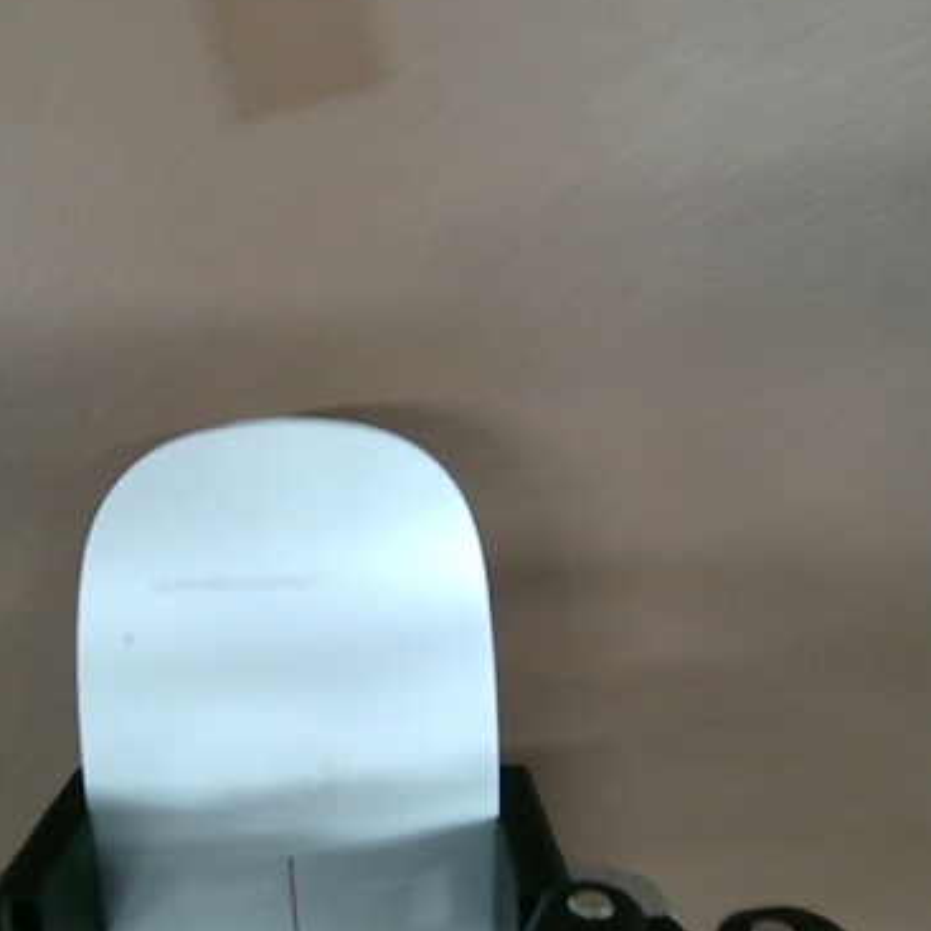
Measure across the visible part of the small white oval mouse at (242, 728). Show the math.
Actual size ≈ 6.1 cm
Opposite edges: (82, 728), (495, 728)
Apparent size = 495 − 82 = 413 px
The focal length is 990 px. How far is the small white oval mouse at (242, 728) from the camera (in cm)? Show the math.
Distance from the camera = focal length × actual size / apparent size = 990 × 6.1 / 413 = 14.6 cm
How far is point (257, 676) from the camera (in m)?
0.14
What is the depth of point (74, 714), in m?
0.16
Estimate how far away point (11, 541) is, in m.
0.16
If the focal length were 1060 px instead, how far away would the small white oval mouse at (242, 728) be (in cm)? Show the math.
Distance from the camera = focal length × actual size / apparent size = 1060 × 6.1 / 413 = 15.7 cm
